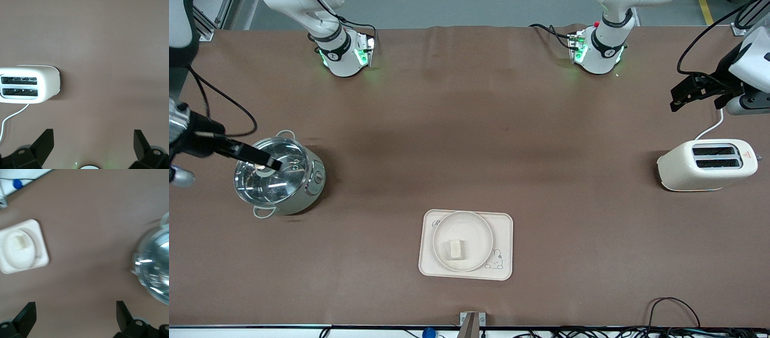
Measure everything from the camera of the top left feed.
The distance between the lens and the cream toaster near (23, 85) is 49cm.
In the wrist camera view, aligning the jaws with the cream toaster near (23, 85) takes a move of 27cm left and 4cm up.
